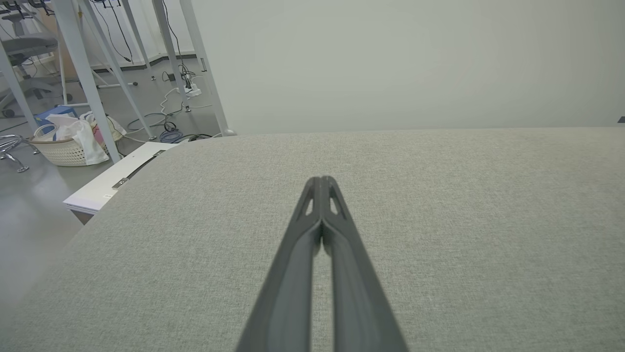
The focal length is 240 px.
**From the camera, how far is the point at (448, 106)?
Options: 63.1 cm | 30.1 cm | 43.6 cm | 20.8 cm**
63.1 cm

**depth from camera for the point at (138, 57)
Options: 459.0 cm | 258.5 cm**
258.5 cm

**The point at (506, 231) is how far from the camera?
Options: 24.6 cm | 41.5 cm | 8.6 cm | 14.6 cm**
24.6 cm

